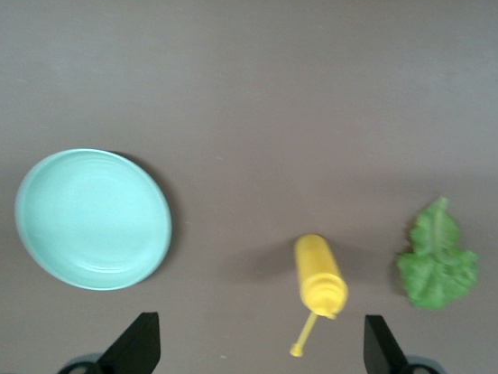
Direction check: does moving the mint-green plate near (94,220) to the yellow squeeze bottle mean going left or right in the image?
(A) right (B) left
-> (A) right
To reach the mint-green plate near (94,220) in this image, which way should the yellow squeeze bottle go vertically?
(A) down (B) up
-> (B) up
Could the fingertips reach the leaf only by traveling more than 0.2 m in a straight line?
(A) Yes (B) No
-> (A) Yes
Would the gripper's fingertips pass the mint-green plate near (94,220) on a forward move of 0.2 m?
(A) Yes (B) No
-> (B) No
